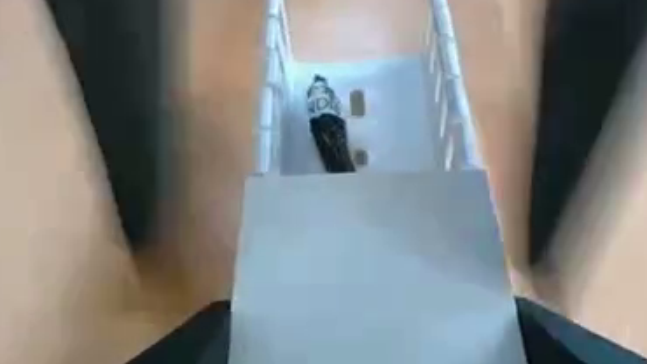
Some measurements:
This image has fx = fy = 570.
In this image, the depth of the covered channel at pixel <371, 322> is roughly 0.093 m.
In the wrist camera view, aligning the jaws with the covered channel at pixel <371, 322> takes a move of 0.004 m to the left and 0.010 m up.
